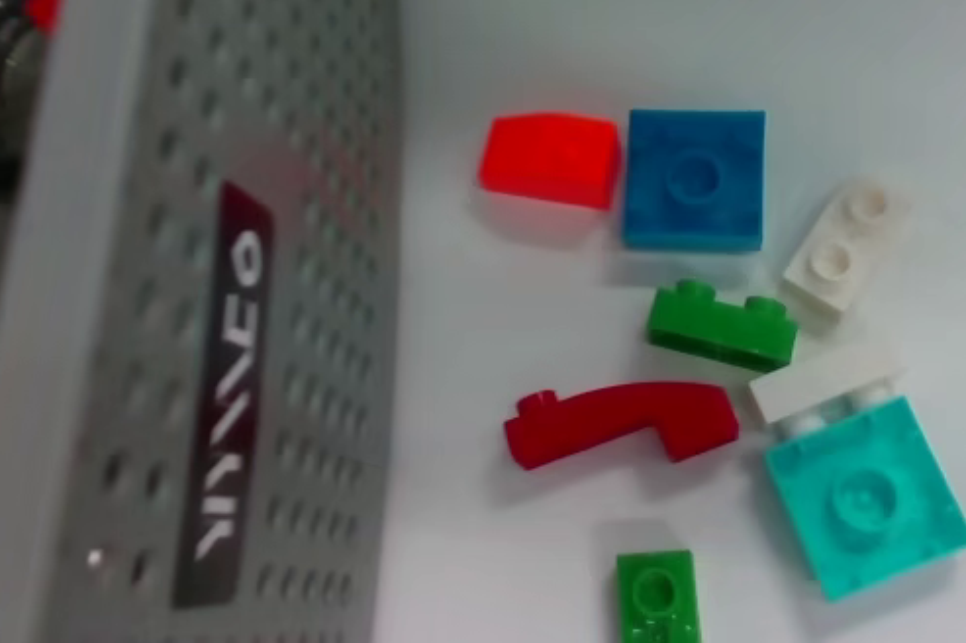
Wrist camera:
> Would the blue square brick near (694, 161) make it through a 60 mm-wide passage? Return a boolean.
True
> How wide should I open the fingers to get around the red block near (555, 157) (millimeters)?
Around 20 mm
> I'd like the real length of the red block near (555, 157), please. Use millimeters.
Around 32 mm
